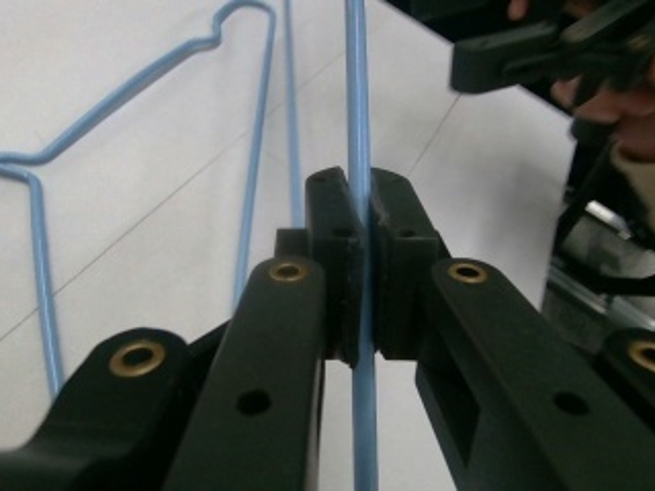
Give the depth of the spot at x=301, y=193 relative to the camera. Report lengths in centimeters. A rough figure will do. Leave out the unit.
25
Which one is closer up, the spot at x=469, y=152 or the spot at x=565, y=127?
spot at x=469, y=152
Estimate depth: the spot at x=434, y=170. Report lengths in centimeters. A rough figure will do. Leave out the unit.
30
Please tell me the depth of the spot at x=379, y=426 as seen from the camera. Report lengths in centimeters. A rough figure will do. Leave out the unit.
19
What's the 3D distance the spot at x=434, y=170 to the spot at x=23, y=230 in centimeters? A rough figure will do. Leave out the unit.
23
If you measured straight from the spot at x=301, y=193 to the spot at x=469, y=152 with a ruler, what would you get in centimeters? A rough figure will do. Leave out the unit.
15
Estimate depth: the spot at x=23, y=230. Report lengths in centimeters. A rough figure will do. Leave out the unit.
18
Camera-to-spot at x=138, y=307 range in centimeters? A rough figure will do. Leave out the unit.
18
